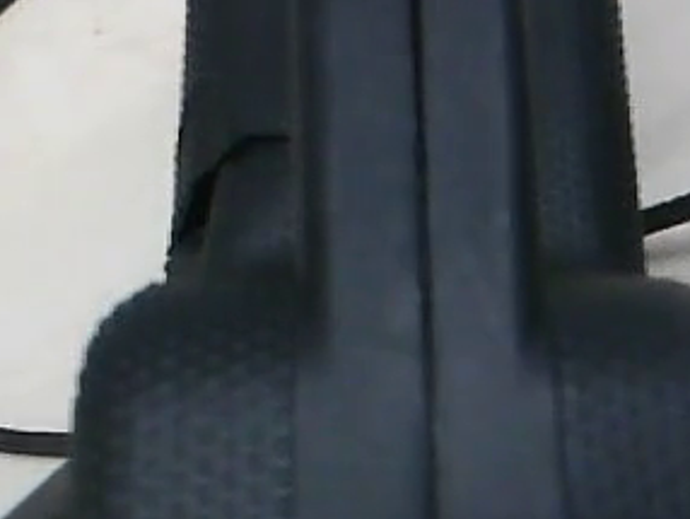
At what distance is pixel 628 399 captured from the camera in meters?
0.085

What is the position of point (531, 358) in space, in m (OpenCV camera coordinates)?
(0.014, 0.007, 0.086)

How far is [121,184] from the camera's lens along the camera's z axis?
0.356 metres

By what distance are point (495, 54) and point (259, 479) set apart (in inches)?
1.50

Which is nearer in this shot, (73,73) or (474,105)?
(474,105)

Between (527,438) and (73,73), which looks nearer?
(527,438)

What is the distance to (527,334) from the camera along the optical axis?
0.086m

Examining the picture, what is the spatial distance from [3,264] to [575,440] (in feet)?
0.976

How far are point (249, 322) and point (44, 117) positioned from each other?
0.298m

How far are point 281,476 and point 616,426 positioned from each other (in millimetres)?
24

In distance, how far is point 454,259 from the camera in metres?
0.088

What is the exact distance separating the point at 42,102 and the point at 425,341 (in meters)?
0.310

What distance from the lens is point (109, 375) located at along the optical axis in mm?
90

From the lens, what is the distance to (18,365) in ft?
1.127

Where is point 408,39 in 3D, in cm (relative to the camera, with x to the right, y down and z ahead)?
(0.5, -1.8, 9.5)

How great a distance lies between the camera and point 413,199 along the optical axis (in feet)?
0.294

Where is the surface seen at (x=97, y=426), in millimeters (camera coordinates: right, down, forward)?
(-18, 12, 88)

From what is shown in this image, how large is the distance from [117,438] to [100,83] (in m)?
0.297

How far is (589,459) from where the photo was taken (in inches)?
3.27

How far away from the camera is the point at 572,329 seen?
8.8 cm

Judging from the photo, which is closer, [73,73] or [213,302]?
[213,302]
